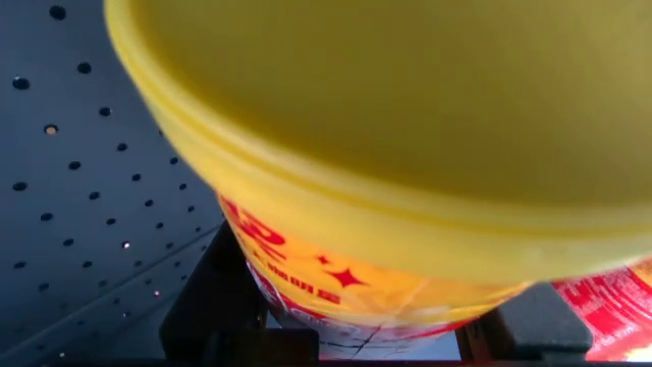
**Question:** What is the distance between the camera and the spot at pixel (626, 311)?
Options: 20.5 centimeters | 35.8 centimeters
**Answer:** 20.5 centimeters

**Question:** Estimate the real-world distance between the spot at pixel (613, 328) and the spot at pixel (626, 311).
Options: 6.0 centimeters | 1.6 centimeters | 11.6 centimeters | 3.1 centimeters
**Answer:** 1.6 centimeters

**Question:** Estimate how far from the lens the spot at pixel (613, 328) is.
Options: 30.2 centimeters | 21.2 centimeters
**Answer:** 21.2 centimeters

